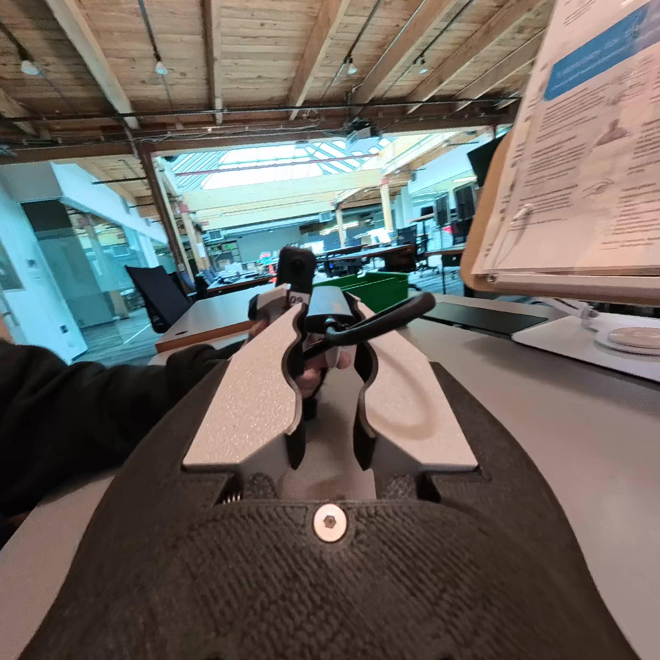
Which sits closer to the camera, the spot at pixel <264, 344> or the spot at pixel <26, 490>, in this frame?
Answer:
spot at pixel <264, 344>
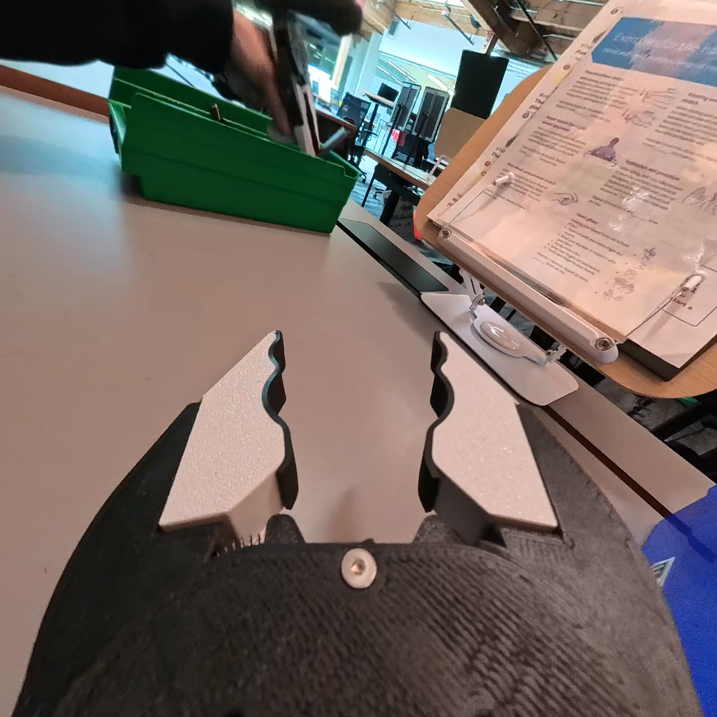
Which sits closer to the camera, the spot at pixel <688, 39> or the spot at pixel <289, 670>, in this frame?
Answer:
spot at pixel <289, 670>
